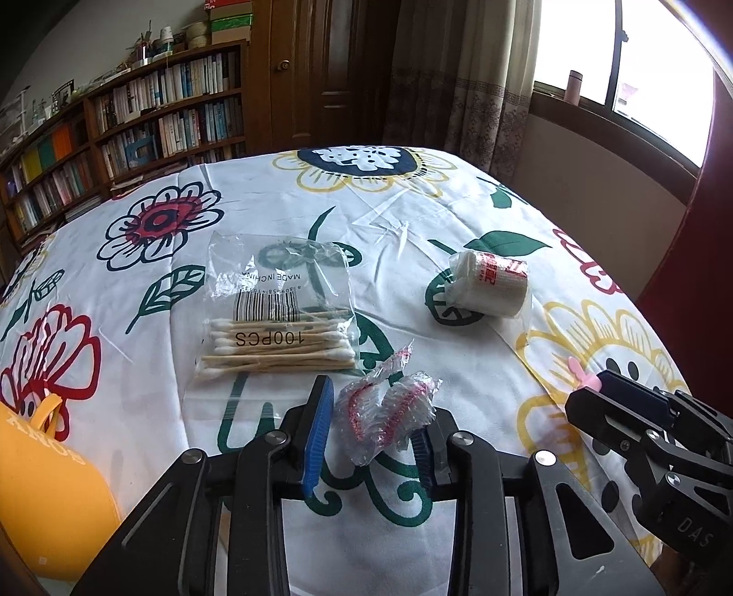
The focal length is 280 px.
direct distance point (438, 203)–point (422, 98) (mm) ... 1292
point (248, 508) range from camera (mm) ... 49
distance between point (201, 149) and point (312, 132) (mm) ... 647
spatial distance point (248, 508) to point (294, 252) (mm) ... 165
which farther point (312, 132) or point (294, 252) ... point (312, 132)
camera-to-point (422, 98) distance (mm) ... 1107
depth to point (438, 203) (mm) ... 267
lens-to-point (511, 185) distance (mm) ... 1070
